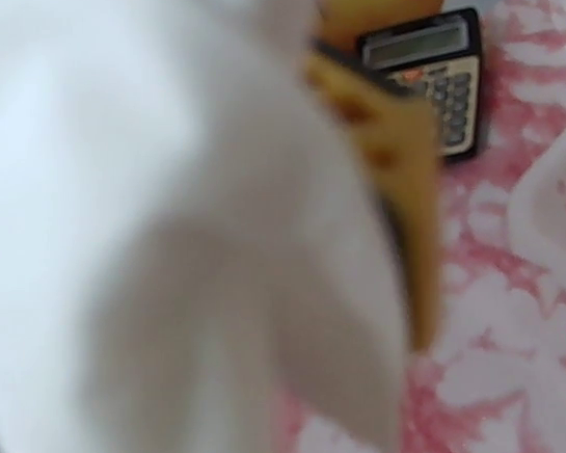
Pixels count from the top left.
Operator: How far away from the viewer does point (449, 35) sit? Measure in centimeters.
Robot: 65.9cm.
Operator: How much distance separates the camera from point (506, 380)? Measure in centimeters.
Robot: 42.2cm.
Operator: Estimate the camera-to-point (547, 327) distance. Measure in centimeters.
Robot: 43.3cm.
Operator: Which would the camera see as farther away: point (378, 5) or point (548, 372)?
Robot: Point (378, 5).
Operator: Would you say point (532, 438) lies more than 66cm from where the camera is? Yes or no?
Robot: No.
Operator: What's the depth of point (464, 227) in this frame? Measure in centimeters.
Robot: 53.4cm.
